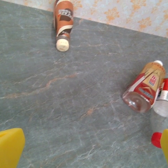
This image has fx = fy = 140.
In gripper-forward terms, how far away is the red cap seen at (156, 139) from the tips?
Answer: 13.7 cm.
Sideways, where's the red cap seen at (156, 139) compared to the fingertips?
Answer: 13.3 cm right.
